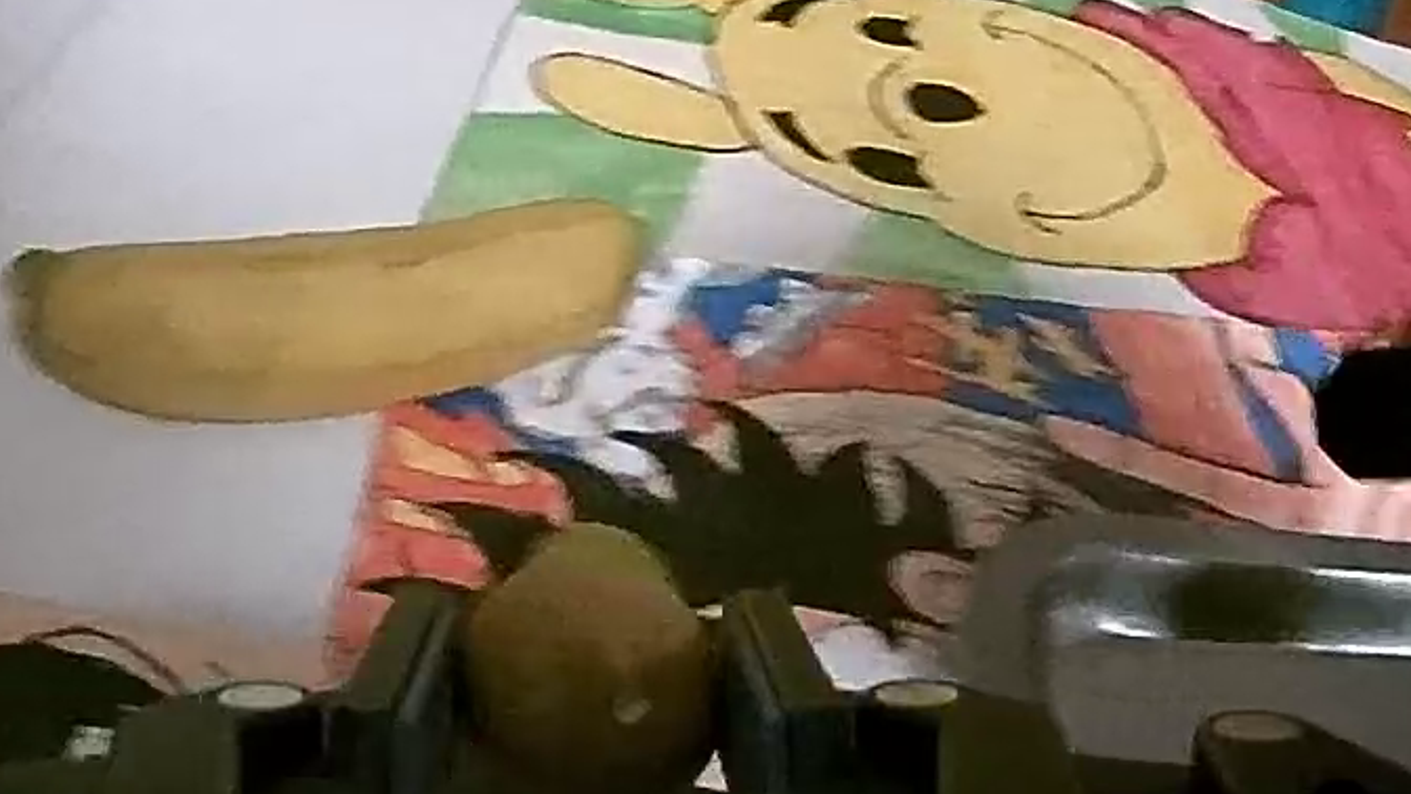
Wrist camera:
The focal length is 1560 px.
depth of the brown fruit at [588, 658]
No need to be exact. Reply in plain English.
About 13 centimetres from the camera.
Can the hand, opened 4 centimetres, get around the brown fruit at [588, 658]? (Y/N)
Y.
